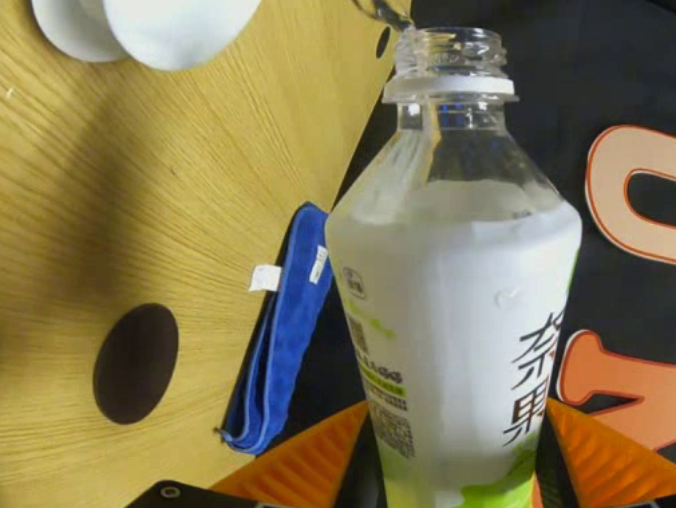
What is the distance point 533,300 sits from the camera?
0.080 metres

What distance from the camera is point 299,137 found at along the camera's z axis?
427 millimetres

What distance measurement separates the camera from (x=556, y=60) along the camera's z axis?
58.7 cm

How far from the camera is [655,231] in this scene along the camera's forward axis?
1.721 ft

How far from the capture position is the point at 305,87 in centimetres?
39.2

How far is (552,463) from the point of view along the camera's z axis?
9.5cm

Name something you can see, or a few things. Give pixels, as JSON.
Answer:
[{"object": "clear water bottle", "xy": [453, 308]}]

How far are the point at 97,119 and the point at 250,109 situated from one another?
16.6 centimetres

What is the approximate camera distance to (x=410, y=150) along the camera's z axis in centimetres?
8.8

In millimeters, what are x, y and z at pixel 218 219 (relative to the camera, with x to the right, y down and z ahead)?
(-92, -28, 322)

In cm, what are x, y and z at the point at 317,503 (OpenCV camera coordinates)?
(-1.0, 6.8, 8.9)

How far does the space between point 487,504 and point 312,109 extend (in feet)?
1.393

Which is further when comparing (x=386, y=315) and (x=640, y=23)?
(x=640, y=23)

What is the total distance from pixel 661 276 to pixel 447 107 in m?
0.620

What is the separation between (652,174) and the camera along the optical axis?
1.775ft

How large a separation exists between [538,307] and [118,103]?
0.634ft

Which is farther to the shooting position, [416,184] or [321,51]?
[321,51]

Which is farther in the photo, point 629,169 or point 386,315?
point 629,169
